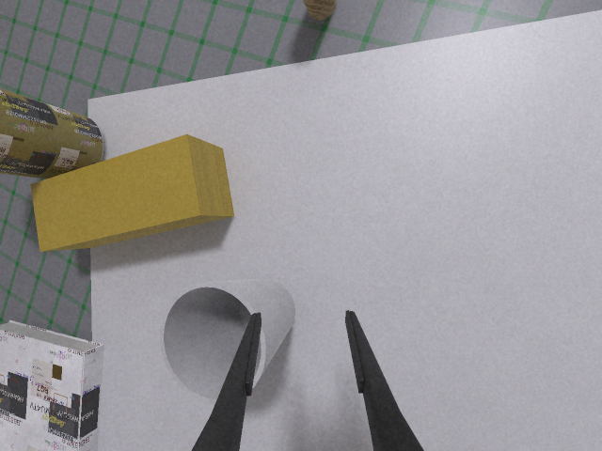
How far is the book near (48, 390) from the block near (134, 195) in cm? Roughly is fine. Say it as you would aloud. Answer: twenty-three centimetres
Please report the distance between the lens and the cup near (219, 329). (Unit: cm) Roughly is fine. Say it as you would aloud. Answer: twenty-six centimetres
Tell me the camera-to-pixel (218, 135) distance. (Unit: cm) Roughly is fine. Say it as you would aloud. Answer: twenty-nine centimetres
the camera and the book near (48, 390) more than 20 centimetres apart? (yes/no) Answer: yes
